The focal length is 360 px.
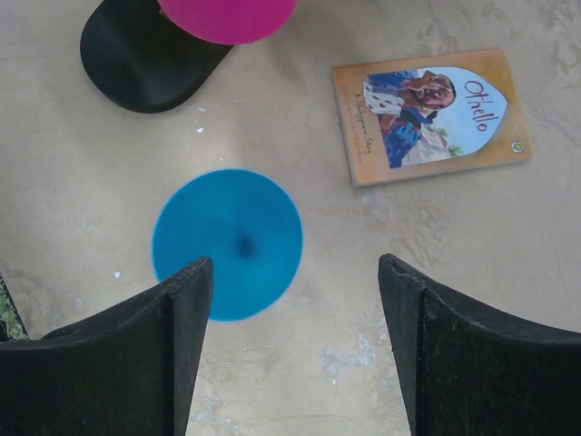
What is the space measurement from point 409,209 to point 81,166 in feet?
1.106

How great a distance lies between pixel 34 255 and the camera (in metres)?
0.341

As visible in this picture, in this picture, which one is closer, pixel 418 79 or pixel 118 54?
pixel 118 54

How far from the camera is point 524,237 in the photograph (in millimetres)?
383

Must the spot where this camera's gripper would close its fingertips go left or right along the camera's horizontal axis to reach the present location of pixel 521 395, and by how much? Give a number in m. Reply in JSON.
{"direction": "right", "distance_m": 0.038}

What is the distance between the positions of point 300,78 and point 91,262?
0.281 metres

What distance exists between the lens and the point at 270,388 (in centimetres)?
34.9

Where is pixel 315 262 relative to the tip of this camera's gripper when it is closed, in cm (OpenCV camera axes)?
(2.0, 2.4, 21.3)

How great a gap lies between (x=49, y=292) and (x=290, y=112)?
0.977 ft

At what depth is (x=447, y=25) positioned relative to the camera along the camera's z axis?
396 mm

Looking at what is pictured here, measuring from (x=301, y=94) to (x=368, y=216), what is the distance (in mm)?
146

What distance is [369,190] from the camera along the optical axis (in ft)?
1.225

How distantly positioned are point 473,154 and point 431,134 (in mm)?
50

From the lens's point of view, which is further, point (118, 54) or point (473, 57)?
point (473, 57)

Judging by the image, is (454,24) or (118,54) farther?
(454,24)

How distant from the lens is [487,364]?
0.064 m

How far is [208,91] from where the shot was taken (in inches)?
14.47

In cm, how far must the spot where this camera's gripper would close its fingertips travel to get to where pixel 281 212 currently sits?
5.8

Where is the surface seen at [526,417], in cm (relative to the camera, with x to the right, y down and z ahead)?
(3.8, 3.2, 5.8)

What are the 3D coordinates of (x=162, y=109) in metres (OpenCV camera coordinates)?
(-0.134, -0.114, 0.356)

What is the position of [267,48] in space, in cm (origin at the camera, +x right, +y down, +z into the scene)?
(-3.1, -18.5, 37.7)

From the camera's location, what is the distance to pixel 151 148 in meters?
0.358

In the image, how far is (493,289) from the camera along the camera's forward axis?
375 millimetres

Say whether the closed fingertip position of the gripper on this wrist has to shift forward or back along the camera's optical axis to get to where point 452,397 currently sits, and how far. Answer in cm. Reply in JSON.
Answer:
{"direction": "back", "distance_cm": 7.1}

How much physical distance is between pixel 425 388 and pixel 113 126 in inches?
14.57
